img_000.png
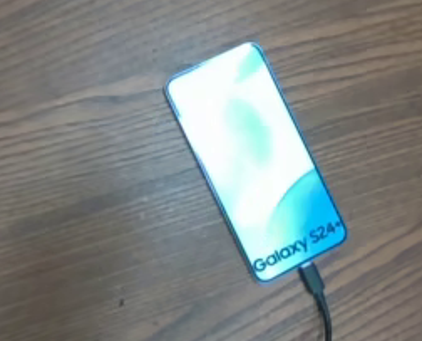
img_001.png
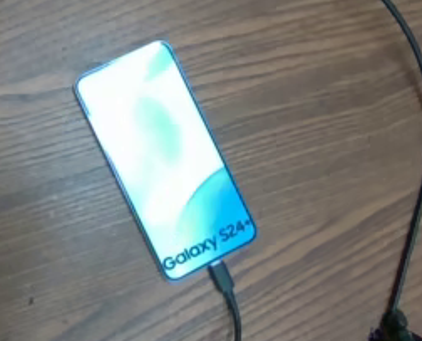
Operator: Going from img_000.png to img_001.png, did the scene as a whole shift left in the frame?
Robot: yes
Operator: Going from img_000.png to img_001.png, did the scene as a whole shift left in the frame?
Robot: yes
